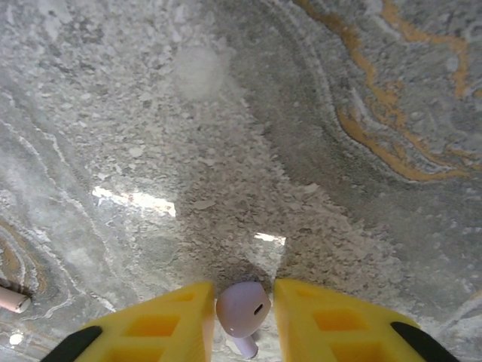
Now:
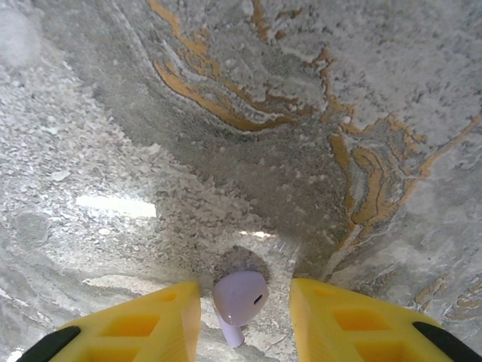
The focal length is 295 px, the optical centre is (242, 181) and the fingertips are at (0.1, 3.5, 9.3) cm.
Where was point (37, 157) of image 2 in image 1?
[185, 185]
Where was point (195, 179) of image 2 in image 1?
[344, 220]
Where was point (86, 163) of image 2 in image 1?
[234, 195]
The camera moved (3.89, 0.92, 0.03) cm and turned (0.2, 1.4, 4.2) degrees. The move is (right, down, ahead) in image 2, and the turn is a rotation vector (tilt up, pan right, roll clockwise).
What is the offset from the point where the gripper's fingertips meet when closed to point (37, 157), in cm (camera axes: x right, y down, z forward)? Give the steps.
Match in image 1: (185, 185)
Lens distortion: small
With the camera's turn undone = (185, 185) rotated by (-0.2, -1.4, -4.2) degrees = (178, 191)
Parallax in x = 178 − 37 = 141 px
Pixels from centre = 178 − 242 = -64 px
Depth = (focal length × move right − pixels from centre × move ahead) / parallax = (295 × 3.89 − (-64) × 0.03) / 141 = (1147.55 − (-1.92)) / 141 = 1149.47 / 141 = 8.2 cm
Right of the camera = (x − centre x) × depth / focal length = (37 − 242) × 8.2 / 295 = -5.7 cm
Down from the camera = (y − centre y) × depth / focal length = (157 − 181) × 8.2 / 295 = -0.7 cm
Offset = (right, down, depth) − fingertips = (-5.7, -0.7, 8.2) − (0.1, 3.5, 9.3) = (-5.8, -4.2, -1.1) cm
Between the fingers? no
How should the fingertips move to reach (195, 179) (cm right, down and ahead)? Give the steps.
Match in image 1: (344, 220)
Lens distortion: small
With the camera's turn undone = (344, 220) rotated by (-0.2, -1.4, -4.2) degrees = (339, 213)
Parallax in x = 339 − 195 = 144 px
Pixels from centre = 339 − 242 = 97 px
Depth = (focal length × move right − pixels from centre × move ahead) / parallax = (295 × 3.89 − 97 × 0.03) / 144 = (1147.55 − 2.91) / 144 = 1144.64 / 144 = 7.9 cm
Right of the camera = (x − centre x) × depth / focal length = (195 − 242) × 7.9 / 295 = -1.3 cm
Down from the camera = (y − centre y) × depth / focal length = (179 − 181) × 7.9 / 295 = -0.1 cm
Offset = (right, down, depth) − fingertips = (-1.3, -0.1, 7.9) − (0.1, 3.5, 9.3) = (-1.4, -3.6, -1.4) cm
Between the fingers? no
